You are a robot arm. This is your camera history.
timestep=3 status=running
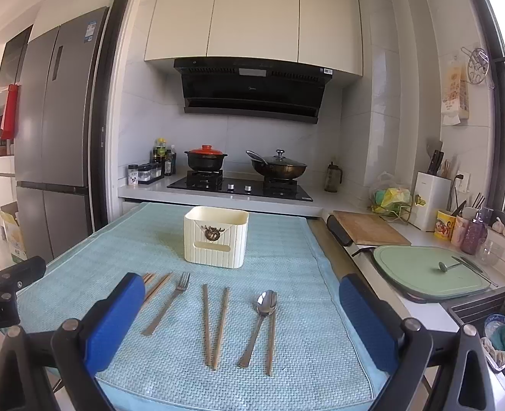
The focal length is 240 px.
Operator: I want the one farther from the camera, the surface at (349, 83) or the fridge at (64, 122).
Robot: The surface at (349, 83).
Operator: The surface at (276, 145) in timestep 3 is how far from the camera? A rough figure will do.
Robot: 157 cm.
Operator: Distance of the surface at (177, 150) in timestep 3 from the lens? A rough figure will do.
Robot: 159 cm.
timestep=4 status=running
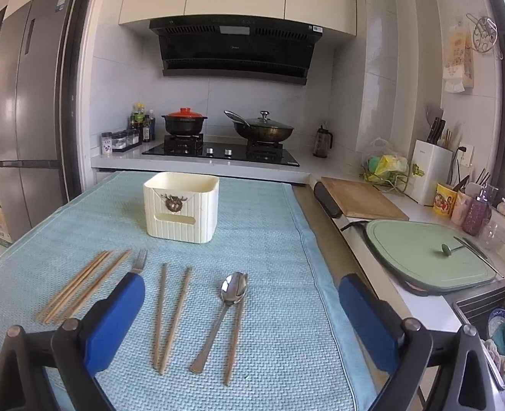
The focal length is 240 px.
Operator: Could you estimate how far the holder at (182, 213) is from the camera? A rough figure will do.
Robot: 49 cm.
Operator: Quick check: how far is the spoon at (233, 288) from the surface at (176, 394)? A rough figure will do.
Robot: 20 cm.
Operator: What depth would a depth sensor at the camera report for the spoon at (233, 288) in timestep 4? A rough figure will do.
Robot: 38 cm.
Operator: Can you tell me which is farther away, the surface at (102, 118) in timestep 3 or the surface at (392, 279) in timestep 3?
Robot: The surface at (102, 118) in timestep 3.
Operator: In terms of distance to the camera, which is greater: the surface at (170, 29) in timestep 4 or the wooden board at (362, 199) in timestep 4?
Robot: The surface at (170, 29) in timestep 4.
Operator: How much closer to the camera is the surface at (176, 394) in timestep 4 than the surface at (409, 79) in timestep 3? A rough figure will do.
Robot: 68 cm.
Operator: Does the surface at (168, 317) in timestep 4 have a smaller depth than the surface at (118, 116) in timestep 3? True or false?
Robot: True.
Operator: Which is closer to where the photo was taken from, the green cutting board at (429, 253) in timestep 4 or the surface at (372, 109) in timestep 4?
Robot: The green cutting board at (429, 253) in timestep 4.
